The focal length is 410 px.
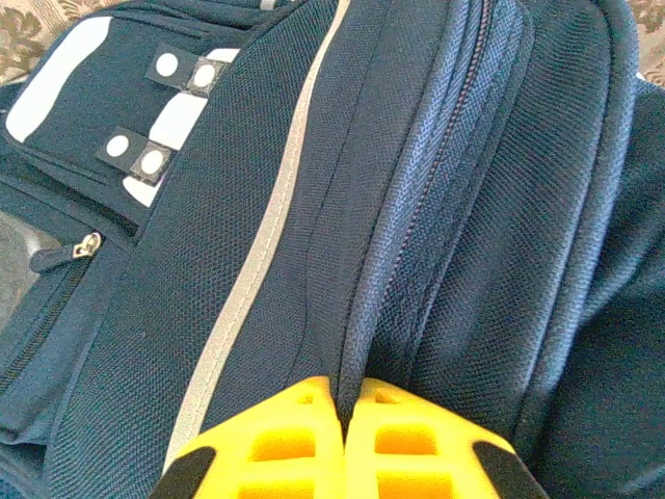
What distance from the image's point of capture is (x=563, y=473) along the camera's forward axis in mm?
75

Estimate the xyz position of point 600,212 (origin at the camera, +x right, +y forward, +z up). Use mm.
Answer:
(51, 78, 7)

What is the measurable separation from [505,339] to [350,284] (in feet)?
0.107

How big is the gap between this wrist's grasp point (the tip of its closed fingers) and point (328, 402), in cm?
1.7

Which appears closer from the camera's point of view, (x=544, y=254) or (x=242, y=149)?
(x=544, y=254)

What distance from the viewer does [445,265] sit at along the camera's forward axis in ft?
0.283

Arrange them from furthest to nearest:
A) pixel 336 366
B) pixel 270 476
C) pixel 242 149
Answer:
pixel 242 149, pixel 336 366, pixel 270 476

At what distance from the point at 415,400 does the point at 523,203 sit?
0.046 meters

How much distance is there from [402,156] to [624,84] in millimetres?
49

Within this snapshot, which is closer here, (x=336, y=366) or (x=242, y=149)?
(x=336, y=366)

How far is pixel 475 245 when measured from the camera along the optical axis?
86mm

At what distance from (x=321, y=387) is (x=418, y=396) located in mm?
19

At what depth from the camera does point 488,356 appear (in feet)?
0.266

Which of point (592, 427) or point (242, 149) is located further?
point (242, 149)

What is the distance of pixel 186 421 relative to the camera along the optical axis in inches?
4.60

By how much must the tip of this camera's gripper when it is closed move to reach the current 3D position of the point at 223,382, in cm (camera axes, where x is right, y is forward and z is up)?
(-3.4, 2.0, -0.3)

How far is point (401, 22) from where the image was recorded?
0.088 meters

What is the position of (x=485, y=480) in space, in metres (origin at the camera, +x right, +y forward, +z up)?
(0.021, 0.055, -0.032)

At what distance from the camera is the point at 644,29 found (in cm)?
45.6

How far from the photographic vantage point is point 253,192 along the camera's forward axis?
4.90 inches

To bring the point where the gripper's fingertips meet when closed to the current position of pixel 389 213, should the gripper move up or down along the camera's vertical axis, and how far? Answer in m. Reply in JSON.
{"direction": "up", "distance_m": 0.041}

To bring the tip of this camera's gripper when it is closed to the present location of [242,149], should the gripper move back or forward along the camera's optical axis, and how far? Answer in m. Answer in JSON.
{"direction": "forward", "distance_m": 0.038}

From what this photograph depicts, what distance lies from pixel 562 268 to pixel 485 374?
0.084 feet

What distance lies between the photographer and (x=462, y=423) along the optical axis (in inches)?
2.72

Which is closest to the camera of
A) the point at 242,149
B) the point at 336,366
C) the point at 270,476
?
the point at 270,476

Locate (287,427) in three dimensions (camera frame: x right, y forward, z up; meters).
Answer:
(-0.009, 0.070, -0.031)

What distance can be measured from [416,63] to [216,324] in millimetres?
88
